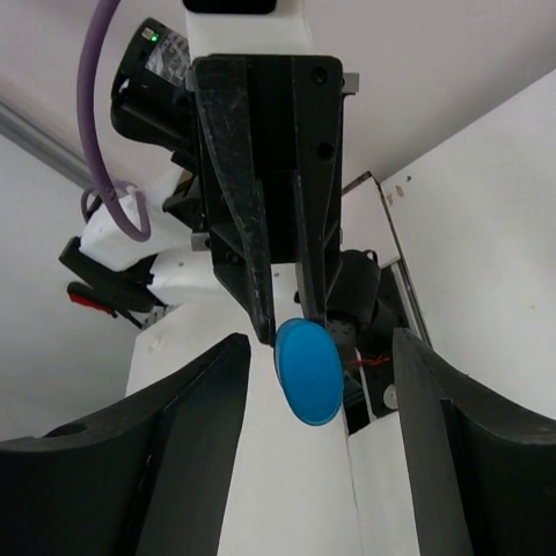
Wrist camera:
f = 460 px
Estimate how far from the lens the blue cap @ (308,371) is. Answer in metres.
0.117 m

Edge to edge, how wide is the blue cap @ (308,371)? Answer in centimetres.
1.6 cm

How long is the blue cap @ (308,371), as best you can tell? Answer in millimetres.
28 mm

